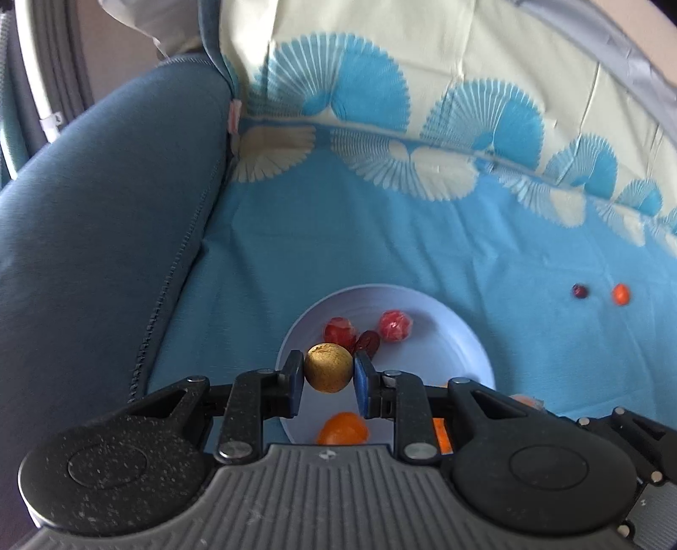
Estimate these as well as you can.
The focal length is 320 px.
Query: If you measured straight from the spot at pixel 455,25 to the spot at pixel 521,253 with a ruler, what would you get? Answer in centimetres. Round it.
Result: 39
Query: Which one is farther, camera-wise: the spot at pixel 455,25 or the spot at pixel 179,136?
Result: spot at pixel 455,25
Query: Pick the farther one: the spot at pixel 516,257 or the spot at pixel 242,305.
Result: spot at pixel 516,257
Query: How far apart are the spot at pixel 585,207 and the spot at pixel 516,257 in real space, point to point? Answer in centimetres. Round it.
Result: 35
